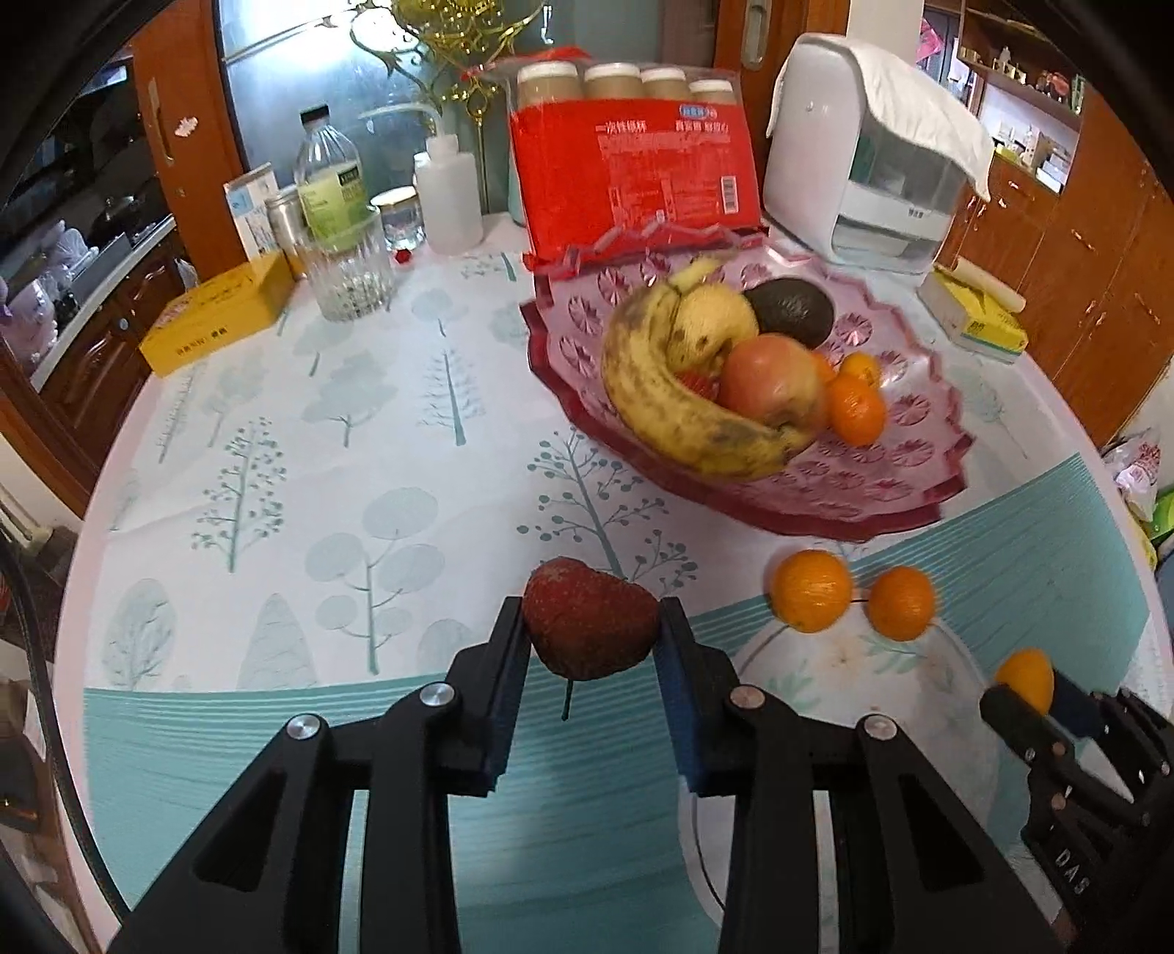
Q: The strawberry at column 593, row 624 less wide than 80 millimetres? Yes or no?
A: yes
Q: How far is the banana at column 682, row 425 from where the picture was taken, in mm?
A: Roughly 185 millimetres.
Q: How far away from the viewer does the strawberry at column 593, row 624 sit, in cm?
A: 9.9 centimetres.
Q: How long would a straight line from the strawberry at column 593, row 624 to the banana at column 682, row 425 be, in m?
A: ~0.111 metres
